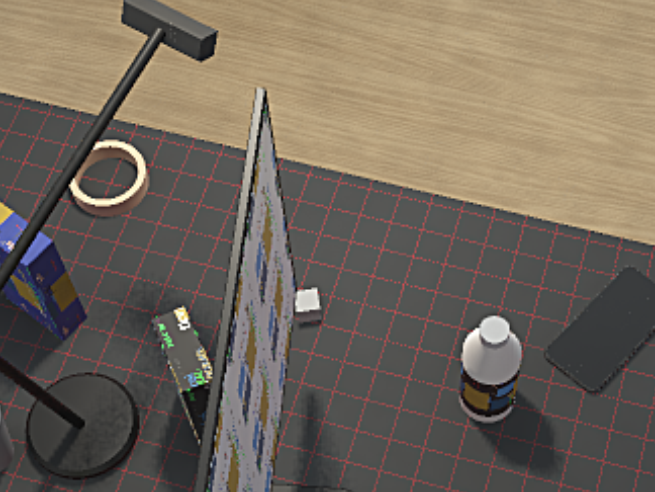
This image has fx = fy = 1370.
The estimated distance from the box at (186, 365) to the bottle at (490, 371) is 30 cm.
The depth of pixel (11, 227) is 143 cm.
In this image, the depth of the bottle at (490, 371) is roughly 138 cm.
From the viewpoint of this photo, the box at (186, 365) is 134 cm away.
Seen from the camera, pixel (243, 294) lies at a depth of 106 cm.
